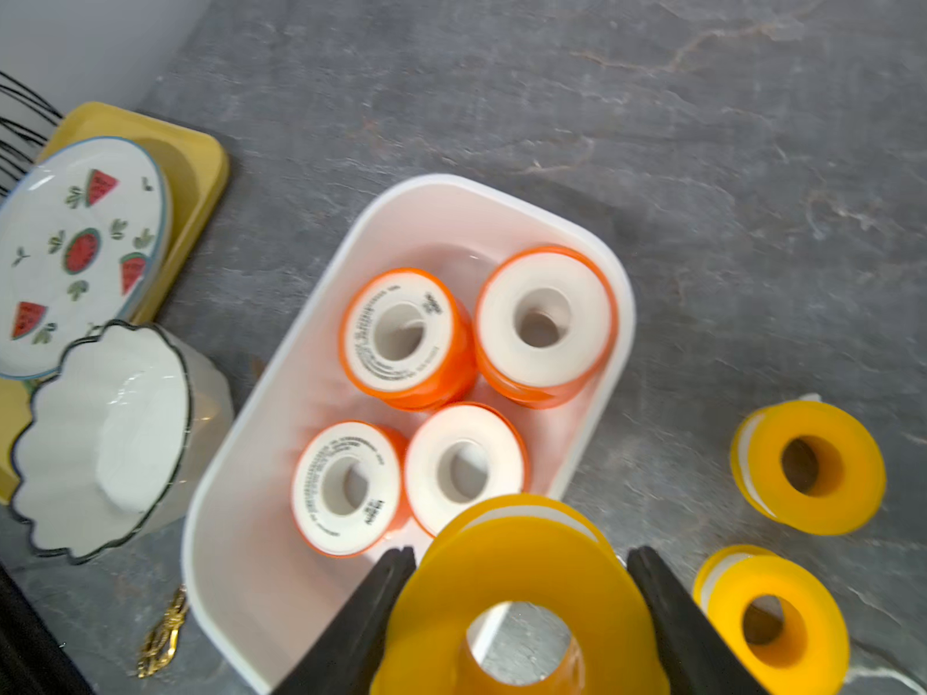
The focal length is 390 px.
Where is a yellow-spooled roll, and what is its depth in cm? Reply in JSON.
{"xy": [524, 548], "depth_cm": 7.8}
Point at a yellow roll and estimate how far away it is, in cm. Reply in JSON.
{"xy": [837, 505], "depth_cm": 18.0}
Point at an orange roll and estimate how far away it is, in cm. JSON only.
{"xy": [404, 336], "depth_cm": 22.2}
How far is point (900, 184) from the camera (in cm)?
23.1
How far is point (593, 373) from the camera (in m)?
0.191
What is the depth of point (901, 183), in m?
0.231
